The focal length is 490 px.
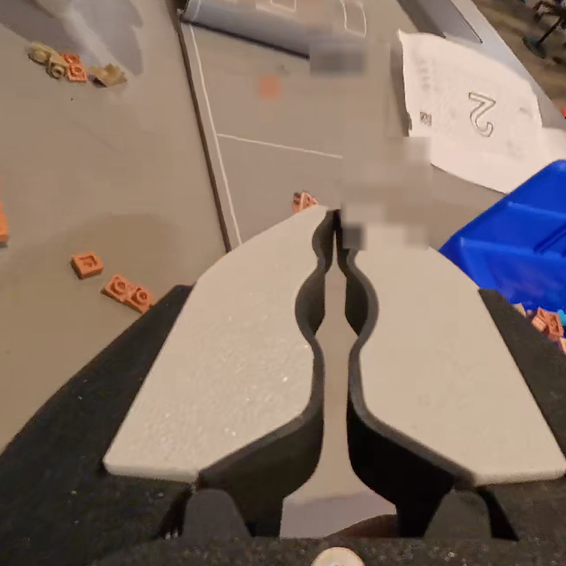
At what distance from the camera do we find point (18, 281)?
17.9 cm

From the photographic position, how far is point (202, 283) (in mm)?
99

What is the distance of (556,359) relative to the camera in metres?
0.077

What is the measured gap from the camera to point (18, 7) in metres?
0.244

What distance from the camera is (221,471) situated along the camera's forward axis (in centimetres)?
6.7

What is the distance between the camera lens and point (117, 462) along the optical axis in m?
0.069

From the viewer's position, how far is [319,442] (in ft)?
0.253

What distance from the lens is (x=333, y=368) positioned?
0.214 metres

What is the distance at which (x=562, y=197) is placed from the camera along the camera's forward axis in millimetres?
199

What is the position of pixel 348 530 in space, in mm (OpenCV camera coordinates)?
(25, 87, 180)
